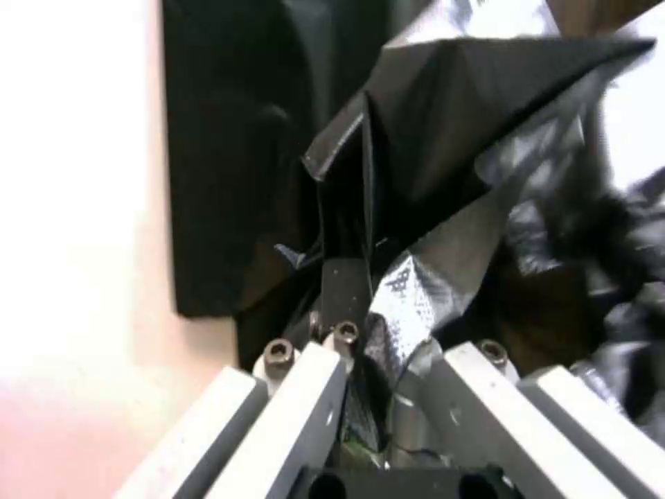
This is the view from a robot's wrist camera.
### what is distance of the spot at pixel (267, 28) to the camera
0.256 m.

### Is the spot at pixel (170, 34) less than 0.2 m from the camera? Answer yes or no.
No.

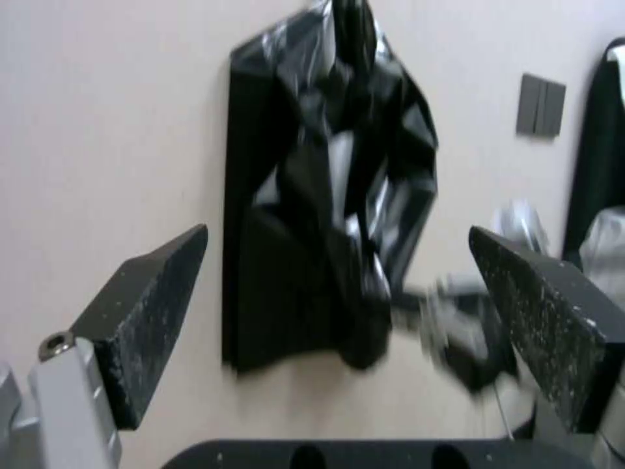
### what is distance of the spot at pixel (309, 194) to the camera
0.347 m.

### Is the spot at pixel (17, 170) less than 0.2 m from the camera? Answer yes or no.
No.

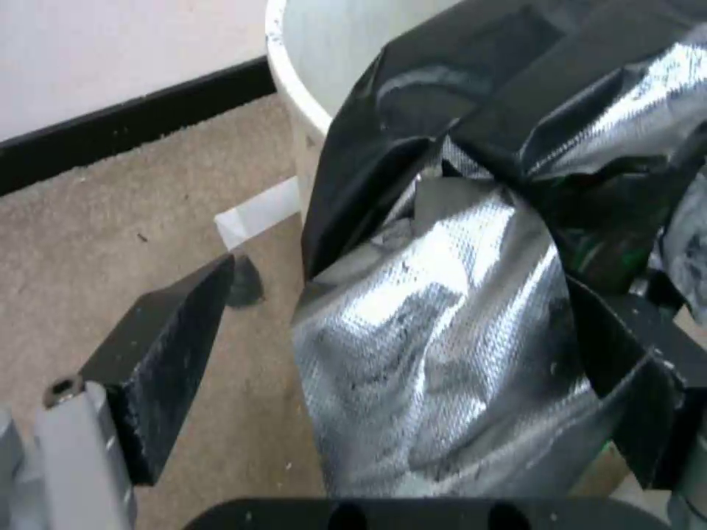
### what is distance of the spot at pixel (280, 322) to the camera
0.429 m.

### Is the spot at pixel (117, 224) less than 0.2 m from the camera? Answer yes or no.
No.

